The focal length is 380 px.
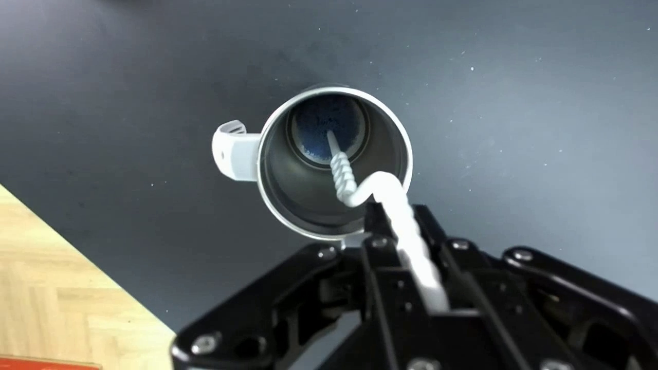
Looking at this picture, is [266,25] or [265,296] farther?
[266,25]

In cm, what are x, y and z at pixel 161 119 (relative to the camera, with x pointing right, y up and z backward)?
(-19.0, 7.6, -42.4)

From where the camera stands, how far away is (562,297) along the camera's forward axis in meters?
0.107

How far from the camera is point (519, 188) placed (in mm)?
455

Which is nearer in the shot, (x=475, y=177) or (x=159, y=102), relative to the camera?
(x=159, y=102)

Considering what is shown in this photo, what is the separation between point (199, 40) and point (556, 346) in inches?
16.68

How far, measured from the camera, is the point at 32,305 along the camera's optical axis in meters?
1.299

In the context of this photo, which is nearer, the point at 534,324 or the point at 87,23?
the point at 534,324

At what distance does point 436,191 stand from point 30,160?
1.551 ft

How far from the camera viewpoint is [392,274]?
0.337ft

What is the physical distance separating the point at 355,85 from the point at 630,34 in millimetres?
305

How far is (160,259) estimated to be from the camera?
1.525 feet

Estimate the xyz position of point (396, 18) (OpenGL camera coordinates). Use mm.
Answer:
(71, 180, -404)

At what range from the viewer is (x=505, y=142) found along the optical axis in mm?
441

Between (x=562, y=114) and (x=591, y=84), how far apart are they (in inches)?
1.73

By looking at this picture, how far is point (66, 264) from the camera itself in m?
1.264

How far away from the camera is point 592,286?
0.346 feet
